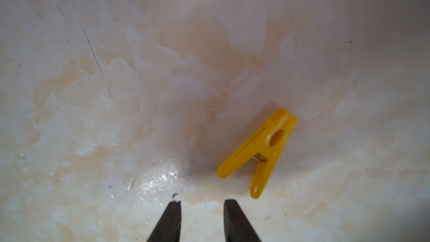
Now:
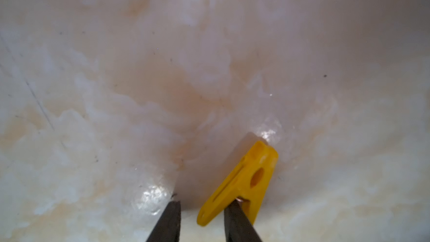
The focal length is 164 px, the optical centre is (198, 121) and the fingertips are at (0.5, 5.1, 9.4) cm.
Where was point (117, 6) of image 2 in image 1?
out of view
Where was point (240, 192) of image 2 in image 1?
[259, 150]
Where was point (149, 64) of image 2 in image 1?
[194, 20]
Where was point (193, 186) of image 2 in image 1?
[222, 138]
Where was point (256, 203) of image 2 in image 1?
[271, 162]
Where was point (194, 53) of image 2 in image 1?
[235, 13]
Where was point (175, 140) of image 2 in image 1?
[210, 94]
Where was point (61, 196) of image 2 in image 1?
[102, 139]
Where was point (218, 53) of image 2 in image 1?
[257, 14]
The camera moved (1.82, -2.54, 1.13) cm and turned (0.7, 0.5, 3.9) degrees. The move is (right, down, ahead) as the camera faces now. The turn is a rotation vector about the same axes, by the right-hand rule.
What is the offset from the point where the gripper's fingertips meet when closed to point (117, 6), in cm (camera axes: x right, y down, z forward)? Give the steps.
Match in image 1: out of view, so can't triangulate
Estimated depth ≈ 7.9 cm
Right of the camera ≈ -3.9 cm
Down from the camera ≈ -5.2 cm
Offset = (right, down, depth) − fingertips = (-3.9, -5.2, 7.9) − (0.5, 5.1, 9.4) = (-4.4, -10.3, -1.5) cm
Between the fingers? no
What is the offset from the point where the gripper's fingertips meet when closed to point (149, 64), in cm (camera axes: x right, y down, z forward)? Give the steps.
Match in image 1: (194, 20)
Lens distortion: small, but non-square pixels can throw off triangulation
Estimated depth ≈ 8.4 cm
Right of the camera ≈ -2.5 cm
Down from the camera ≈ -2.7 cm
Offset = (right, down, depth) − fingertips = (-2.5, -2.7, 8.4) − (0.5, 5.1, 9.4) = (-3.0, -7.8, -1.0) cm
Between the fingers? no
